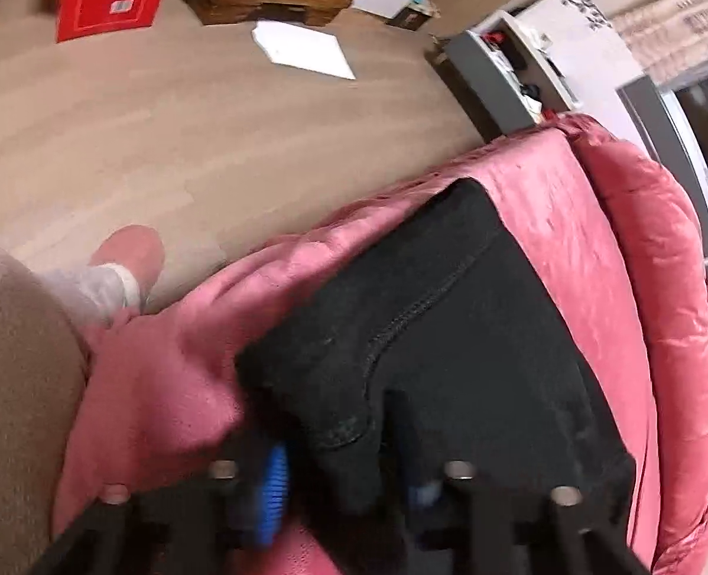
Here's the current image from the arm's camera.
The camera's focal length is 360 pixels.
range to the point at <460, 402>	5.5 in.
the point at <565, 252> depth estimate	13.4 in.
camera-nearest of the point at <500, 356> and the point at <523, 94>	The point at <500, 356>.
depth diff the point at <433, 111> - the point at <420, 493>	47.9 in.
measured depth of the point at <460, 423>	5.4 in.
the point at <523, 94> / the point at <460, 402> distance	63.1 in.
